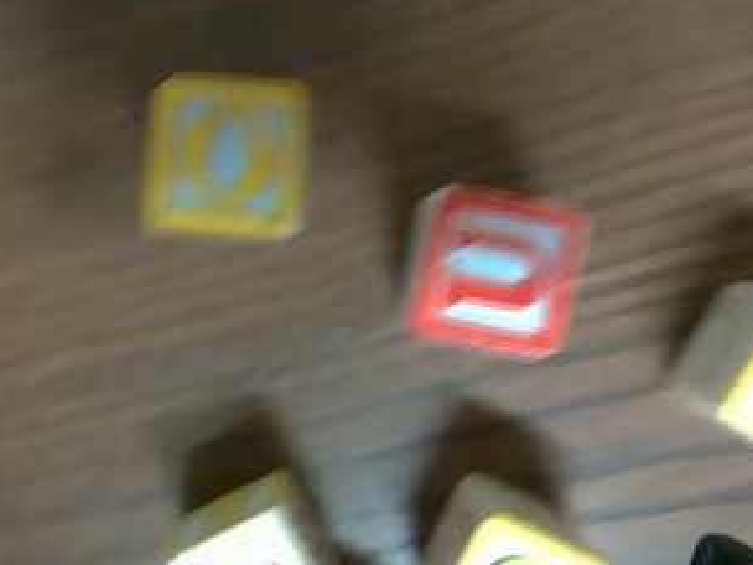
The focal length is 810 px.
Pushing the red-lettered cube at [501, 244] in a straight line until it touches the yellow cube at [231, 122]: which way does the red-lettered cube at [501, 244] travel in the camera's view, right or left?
left

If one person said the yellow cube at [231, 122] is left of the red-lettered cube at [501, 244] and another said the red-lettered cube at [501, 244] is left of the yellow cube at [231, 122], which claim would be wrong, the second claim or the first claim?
the second claim

